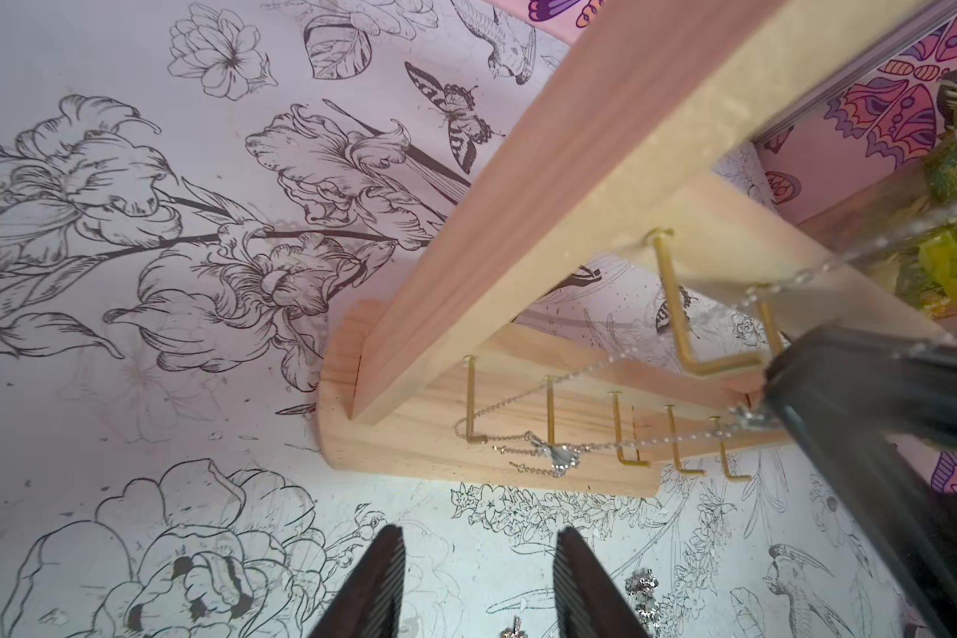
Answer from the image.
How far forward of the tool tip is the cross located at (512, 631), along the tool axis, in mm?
Approximately 58 mm.
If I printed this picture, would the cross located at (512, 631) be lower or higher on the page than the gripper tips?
In the picture, the cross located at (512, 631) appears lower than the gripper tips.
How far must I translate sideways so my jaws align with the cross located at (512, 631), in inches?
0.7 in to the right to line up with the cross located at (512, 631).
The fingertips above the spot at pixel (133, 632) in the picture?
Yes.
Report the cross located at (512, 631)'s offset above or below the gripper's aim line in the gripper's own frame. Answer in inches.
The up/down move of the end effector in its own frame that lines it up with the cross located at (512, 631) is 5.9 in down.
